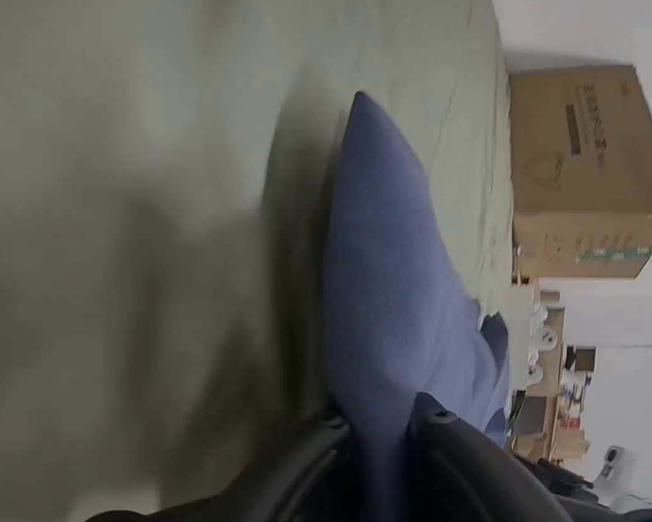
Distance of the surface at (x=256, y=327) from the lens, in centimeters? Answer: 11.6 centimeters
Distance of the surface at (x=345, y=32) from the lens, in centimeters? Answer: 15.2 centimeters
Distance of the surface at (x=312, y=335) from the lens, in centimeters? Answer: 14.3 centimeters
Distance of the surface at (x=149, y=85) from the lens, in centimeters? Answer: 7.8 centimeters
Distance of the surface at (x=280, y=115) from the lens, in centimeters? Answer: 12.0 centimeters
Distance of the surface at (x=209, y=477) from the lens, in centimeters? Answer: 9.7 centimeters
